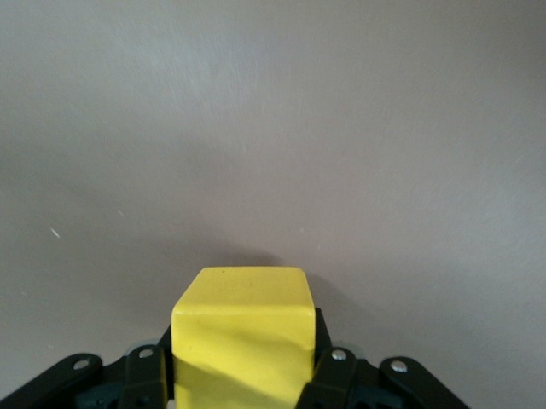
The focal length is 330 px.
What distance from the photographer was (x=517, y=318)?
0.167m

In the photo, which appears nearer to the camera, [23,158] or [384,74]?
[384,74]

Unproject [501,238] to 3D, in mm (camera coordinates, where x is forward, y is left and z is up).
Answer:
(164, -113, -16)

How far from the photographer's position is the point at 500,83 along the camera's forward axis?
0.519 ft

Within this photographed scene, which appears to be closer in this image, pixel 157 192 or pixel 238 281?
pixel 238 281

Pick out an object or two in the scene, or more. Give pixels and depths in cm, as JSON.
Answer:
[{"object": "block", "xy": [241, 336], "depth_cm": 11.3}]

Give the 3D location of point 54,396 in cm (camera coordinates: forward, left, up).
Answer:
(9.4, 6.3, -5.5)

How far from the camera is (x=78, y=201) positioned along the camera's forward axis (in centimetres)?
18.3

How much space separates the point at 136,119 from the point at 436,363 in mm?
206

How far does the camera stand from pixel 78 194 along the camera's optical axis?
0.183 m

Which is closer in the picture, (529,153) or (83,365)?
(83,365)

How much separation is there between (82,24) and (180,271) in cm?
14.3

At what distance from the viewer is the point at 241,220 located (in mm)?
176

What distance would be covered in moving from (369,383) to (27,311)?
19.6cm

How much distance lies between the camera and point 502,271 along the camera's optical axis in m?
0.165

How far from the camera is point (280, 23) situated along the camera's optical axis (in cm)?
16.5

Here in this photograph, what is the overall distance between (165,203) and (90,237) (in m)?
0.049

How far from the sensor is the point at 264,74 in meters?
0.168
